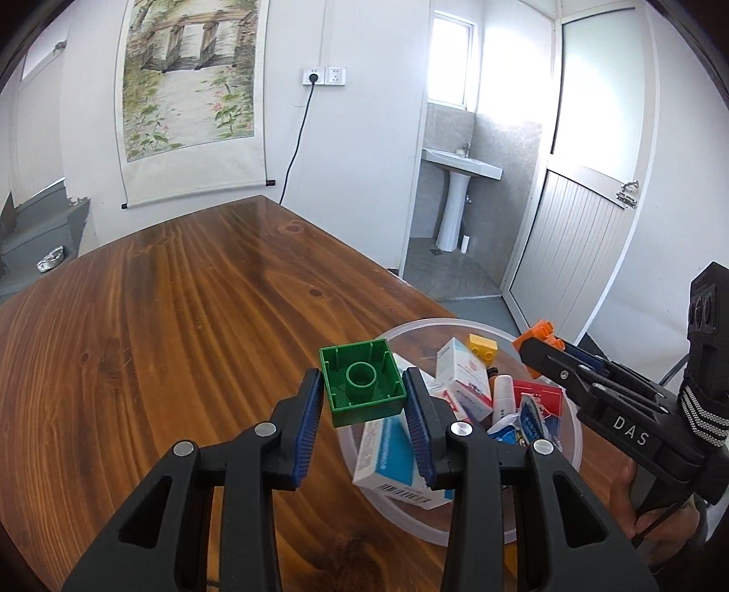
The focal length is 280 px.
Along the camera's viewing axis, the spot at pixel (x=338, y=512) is 0.163 metres out.
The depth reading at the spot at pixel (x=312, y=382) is 0.093 metres.
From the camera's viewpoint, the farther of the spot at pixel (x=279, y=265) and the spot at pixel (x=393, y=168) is the spot at pixel (x=393, y=168).
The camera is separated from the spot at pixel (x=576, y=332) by 0.955 metres.
